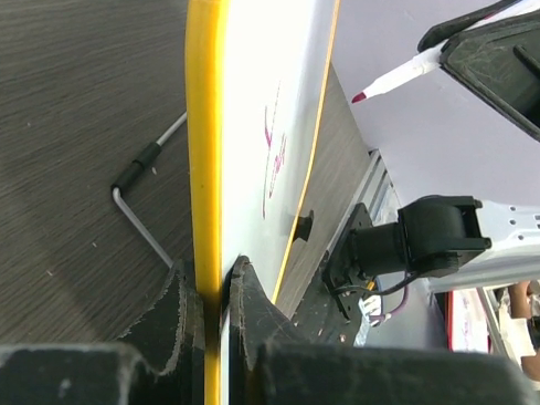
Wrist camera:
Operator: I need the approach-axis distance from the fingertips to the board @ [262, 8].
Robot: 2.8 centimeters
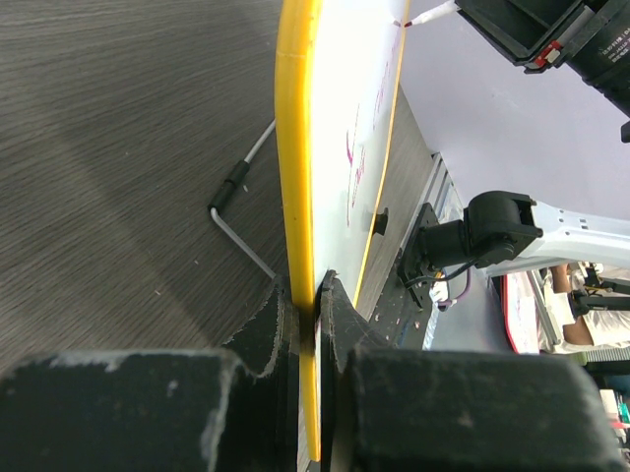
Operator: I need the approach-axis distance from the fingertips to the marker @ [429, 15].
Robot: 26.9 centimeters
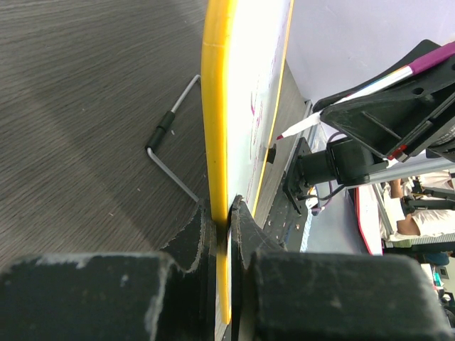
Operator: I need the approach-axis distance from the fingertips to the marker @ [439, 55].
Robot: 13.9 centimeters
